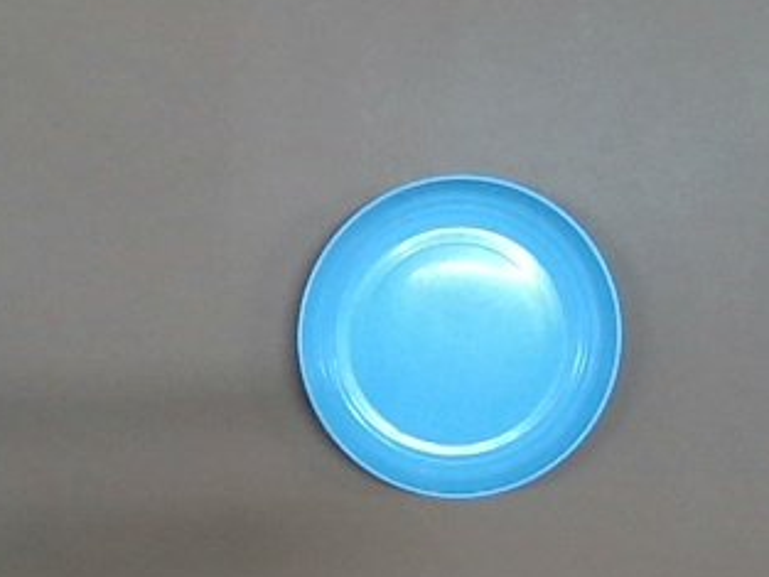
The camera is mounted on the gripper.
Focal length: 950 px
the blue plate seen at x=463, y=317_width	19.8 centimeters
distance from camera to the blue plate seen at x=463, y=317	59.7 centimeters
